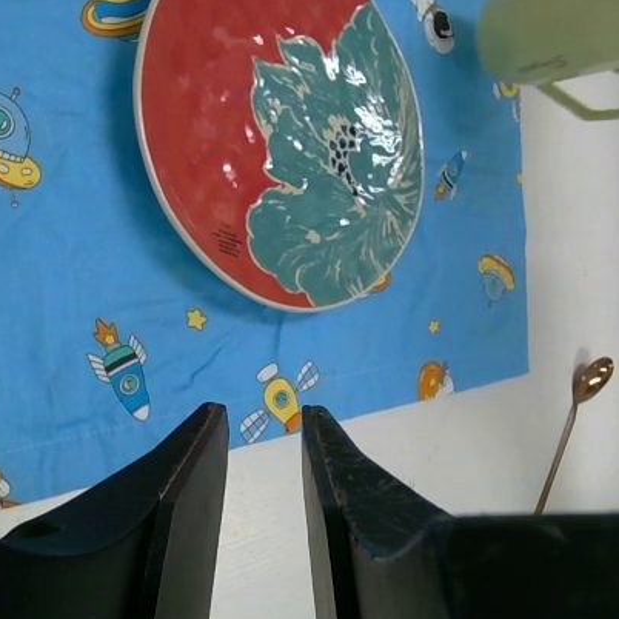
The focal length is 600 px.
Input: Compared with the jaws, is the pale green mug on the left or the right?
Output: Right
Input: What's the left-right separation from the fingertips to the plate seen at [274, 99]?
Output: 0.1 cm right
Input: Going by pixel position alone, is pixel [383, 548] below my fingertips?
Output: Yes
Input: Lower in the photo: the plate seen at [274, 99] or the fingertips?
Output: The fingertips
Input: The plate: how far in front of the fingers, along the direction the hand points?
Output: 25.9 cm
